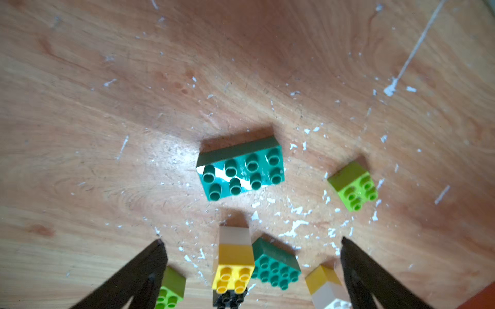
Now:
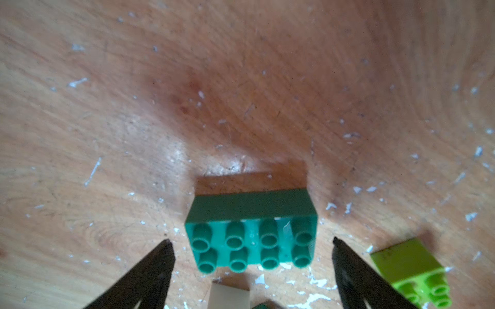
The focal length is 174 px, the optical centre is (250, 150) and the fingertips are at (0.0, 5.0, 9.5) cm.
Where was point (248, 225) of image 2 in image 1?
[238, 161]
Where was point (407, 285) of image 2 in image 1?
[349, 190]
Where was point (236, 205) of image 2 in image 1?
[228, 151]
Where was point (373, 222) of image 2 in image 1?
[323, 153]
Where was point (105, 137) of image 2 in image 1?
[130, 119]
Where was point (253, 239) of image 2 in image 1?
[242, 171]
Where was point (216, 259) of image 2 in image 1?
[220, 190]
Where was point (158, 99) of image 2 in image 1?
[166, 86]
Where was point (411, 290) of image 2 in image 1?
[351, 192]
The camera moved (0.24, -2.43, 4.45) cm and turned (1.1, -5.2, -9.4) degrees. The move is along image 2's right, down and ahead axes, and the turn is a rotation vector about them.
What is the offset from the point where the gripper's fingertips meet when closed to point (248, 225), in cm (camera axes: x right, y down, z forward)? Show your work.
Match in image 1: (238, 161)
Lens distortion: small
Without the rotation = (238, 161) rotated by (-1.1, 5.2, 9.4) degrees = (252, 163)
Disparity in y = 163 − 225 = -62 px
Pixels from centre = 163 − 150 = 13 px
Depth = (focal length × move down − pixels from centre × move ahead) ÷ disparity = (174 × (-2.43) − 13 × 4.45) ÷ (-62) = (-422.82 − 57.85) ÷ (-62) = -480.67 ÷ (-62) = 7.8 cm
Right of the camera = (x − centre x) × depth ÷ focal length = (248 − 250) × 7.8 ÷ 174 = -0.1 cm
Down from the camera = (y − centre y) × depth ÷ focal length = (225 − 150) × 7.8 ÷ 174 = 3.4 cm
Offset = (right, down, depth) − fingertips = (-0.1, 3.4, 7.8) − (0.0, 5.0, 9.5) = (-0.1, -1.6, -1.7) cm
Would closing now pinch that exact spot? no
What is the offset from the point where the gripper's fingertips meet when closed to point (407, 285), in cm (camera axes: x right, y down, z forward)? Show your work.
Match in image 1: (349, 190)
Lens distortion: small
Without the rotation = (349, 190) rotated by (-1.1, 5.2, 9.4) degrees = (363, 214)
Disparity in y = 214 − 285 = -71 px
Pixels from centre = 214 − 150 = 64 px
Depth = (focal length × move down − pixels from centre × move ahead) ÷ disparity = (174 × (-2.43) − 64 × 4.45) ÷ (-71) = (-422.82 − 284.8) ÷ (-71) = -707.62 ÷ (-71) = 10.0 cm
Right of the camera ≈ 9.0 cm
Down from the camera ≈ 7.3 cm
Offset = (right, down, depth) − fingertips = (9.0, 7.3, 10.0) − (0.0, 5.0, 9.5) = (9.0, 2.3, 0.5) cm
Would closing now pinch that exact spot? no
